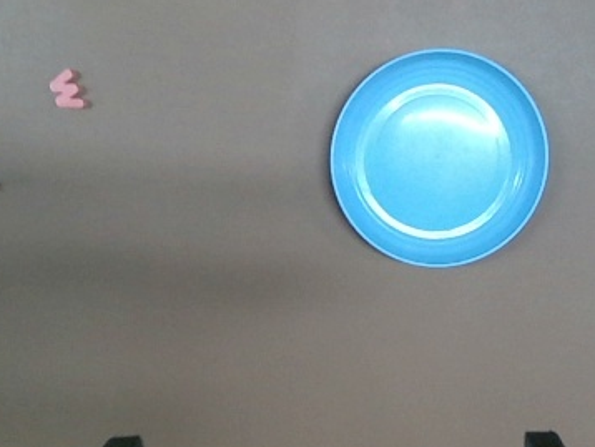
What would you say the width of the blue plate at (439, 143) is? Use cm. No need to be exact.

around 20 cm

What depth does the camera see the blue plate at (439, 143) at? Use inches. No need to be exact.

around 23 in

